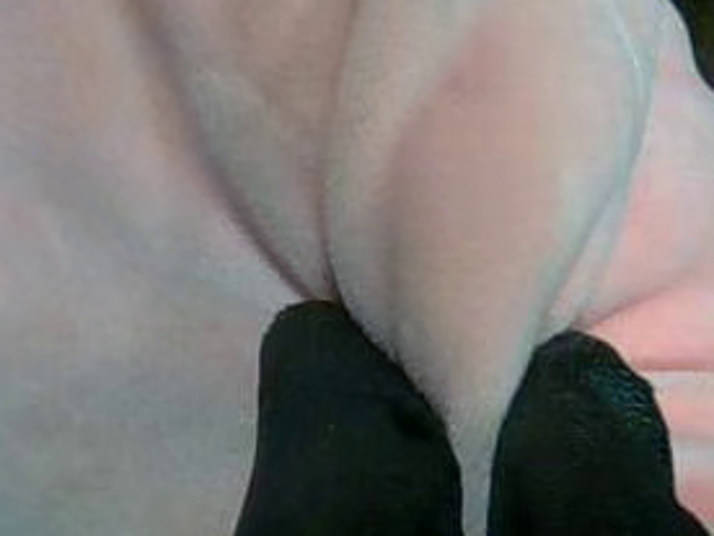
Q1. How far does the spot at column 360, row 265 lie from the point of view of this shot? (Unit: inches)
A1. I'd estimate 3.2 inches.

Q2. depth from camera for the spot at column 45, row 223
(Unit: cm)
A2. Estimated at 11.5 centimeters.

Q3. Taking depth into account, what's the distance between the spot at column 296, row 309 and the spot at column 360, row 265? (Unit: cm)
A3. 1.1 centimeters or so.

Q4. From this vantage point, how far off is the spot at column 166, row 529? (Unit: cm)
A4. I'd estimate 11.5 centimeters.

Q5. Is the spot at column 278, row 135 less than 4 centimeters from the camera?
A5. no

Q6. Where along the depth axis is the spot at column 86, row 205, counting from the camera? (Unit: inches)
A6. Close to 4.4 inches.

